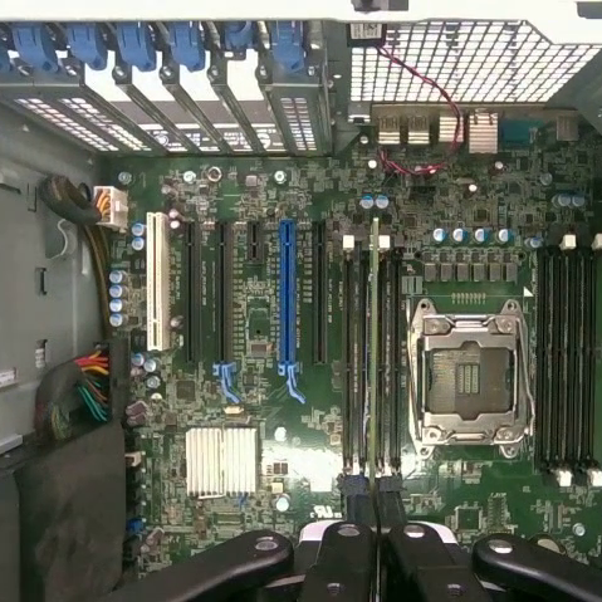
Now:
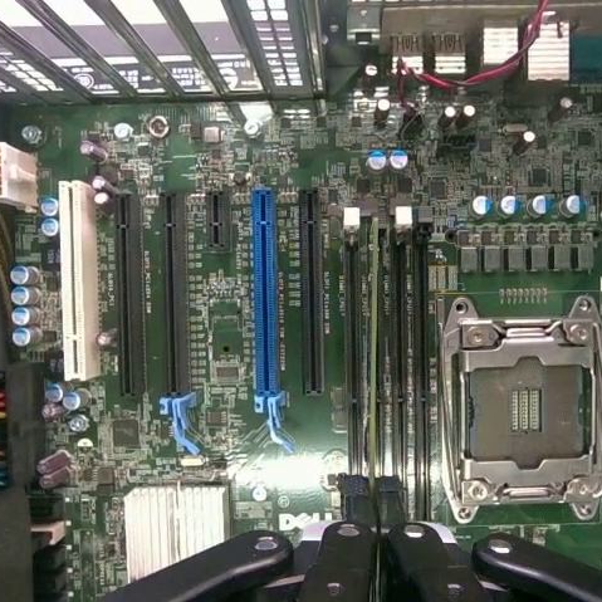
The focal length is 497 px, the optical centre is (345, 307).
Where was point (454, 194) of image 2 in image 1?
[421, 225]
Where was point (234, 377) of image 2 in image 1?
[263, 351]
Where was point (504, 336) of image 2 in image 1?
[453, 326]
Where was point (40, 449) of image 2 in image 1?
[127, 399]
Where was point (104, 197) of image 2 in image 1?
[177, 224]
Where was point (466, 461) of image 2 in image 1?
[426, 414]
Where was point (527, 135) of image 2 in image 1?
[471, 187]
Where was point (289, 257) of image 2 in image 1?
[304, 267]
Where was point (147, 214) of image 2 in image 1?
[205, 235]
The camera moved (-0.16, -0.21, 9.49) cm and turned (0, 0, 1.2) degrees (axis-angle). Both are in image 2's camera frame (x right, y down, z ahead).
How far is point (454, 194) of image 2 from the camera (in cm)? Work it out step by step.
In image 1: (421, 225)
Lens distortion: small
With the camera's turn undone = (421, 225) rotated by (0, 0, -1.2) degrees = (419, 223)
Parallax in x = 419 - 454 = -35 px
Pixels from centre = 419 - 345 = 74 px
Depth = (focal length × move right - pixels from centre × move ahead) / parallax = (497 × (-0.16) - 74 × 9.49) / (-35) = (-79.52 - 702.26) / (-35) = -781.78 / (-35) = 22.3 cm
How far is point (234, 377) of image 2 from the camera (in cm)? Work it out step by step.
In image 1: (263, 351)
Lens distortion: small
With the camera's turn undone = (263, 351) rotated by (0, 0, -1.2) degrees = (264, 353)
Parallax in x = 264 - 234 = 30 px
Pixels from centre = 264 - 345 = -81 px
Depth = (focal length × move right - pixels from centre × move ahead) / parallax = (497 × (-0.16) - (-81) × 9.49) / 30 = (-79.52 - (-768.69)) / 30 = 689.17 / 30 = 23.0 cm
